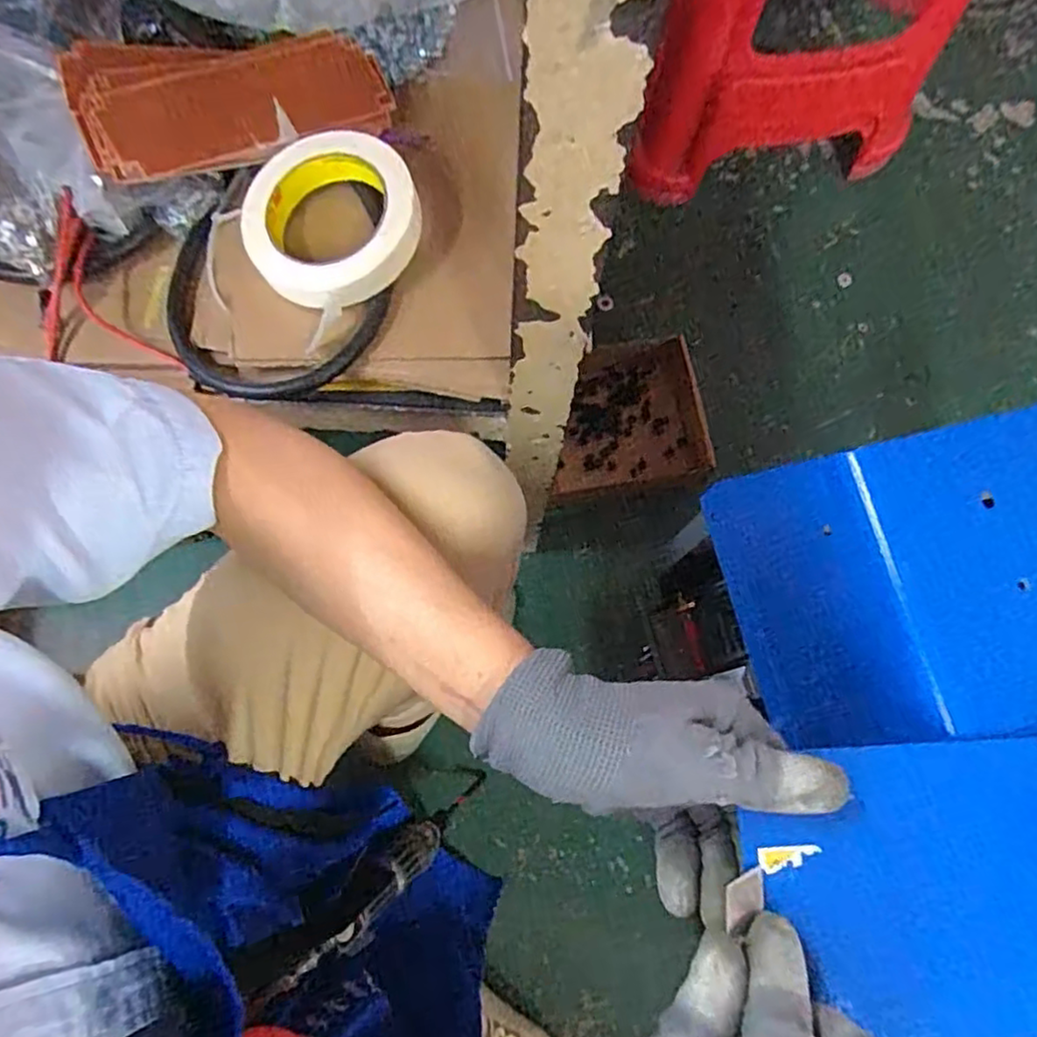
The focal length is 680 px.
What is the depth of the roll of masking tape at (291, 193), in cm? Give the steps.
Edges: (331, 132), (331, 315)
Real span parallel to the image plane ~ 11.8 cm
Span in pixels = 315 - 132 = 183 px
Distance = focal length * real span / span in pixels = 680 * 11.8 / 183 = 43.8 cm
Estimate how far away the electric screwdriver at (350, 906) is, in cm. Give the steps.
Edges: (240, 992), (439, 834)
Real span parallel to the image plane ~ 21.4 cm
Span in pixels = sqrt((439 - 240)**2 + (992 - 834)**2) = 254 px
Distance = focal length * real span / span in pixels = 680 * 21.4 / 254 = 57.3 cm
